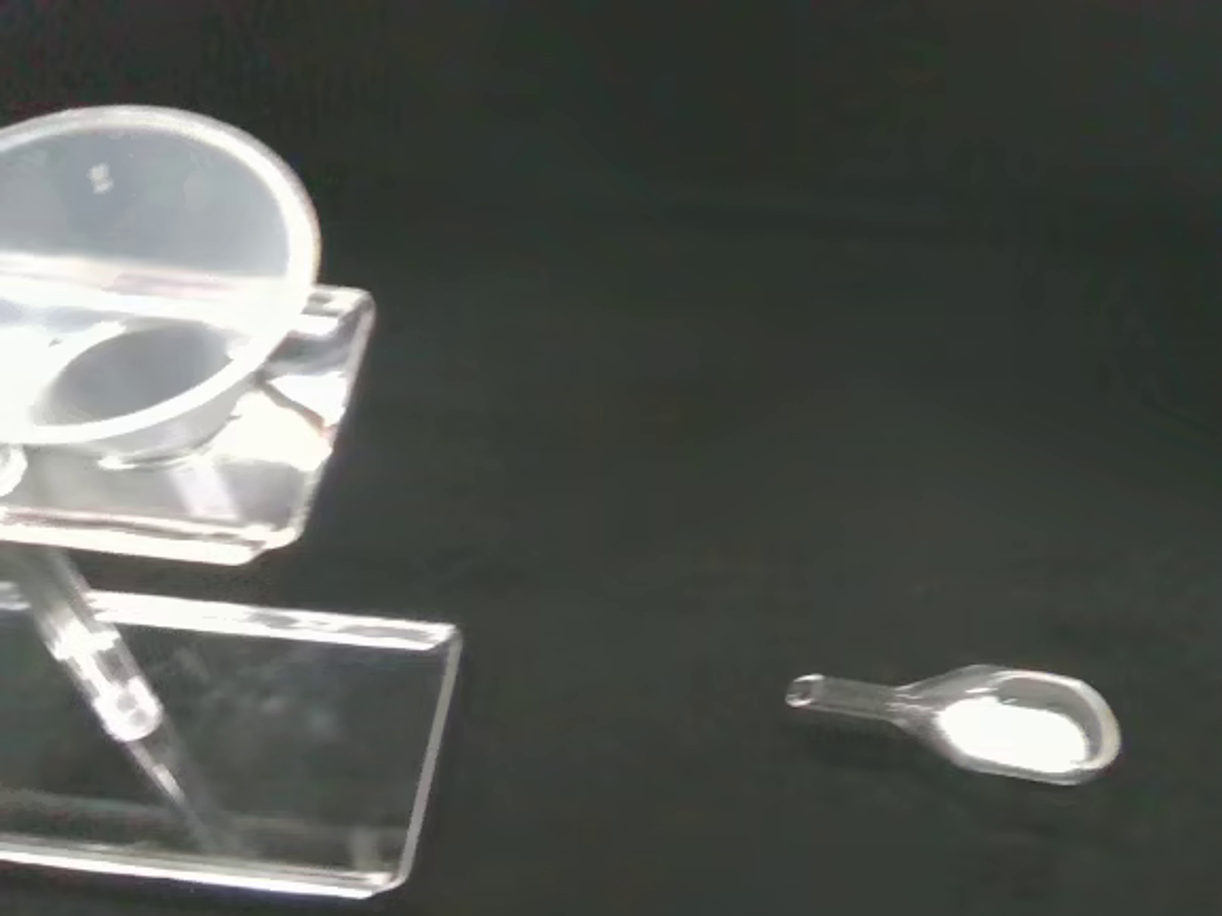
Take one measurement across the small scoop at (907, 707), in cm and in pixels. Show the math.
Actual span ≈ 11.0 cm
Endpoints: (788, 691), (1121, 738)
Apparent span = √((1121 - 788)² + (738 - 691)²) = 336 px
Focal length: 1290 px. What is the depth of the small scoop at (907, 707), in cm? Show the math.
Depth = focal length · actual span / apparent span = 1290 · 11.0 / 336 = 42.2 cm
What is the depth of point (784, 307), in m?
0.563
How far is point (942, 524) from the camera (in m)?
0.494
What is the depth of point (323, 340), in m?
0.293
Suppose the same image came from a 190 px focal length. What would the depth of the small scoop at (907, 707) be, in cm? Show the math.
Depth = focal length · actual span / apparent span = 190 · 11.0 / 336 = 6.2 cm
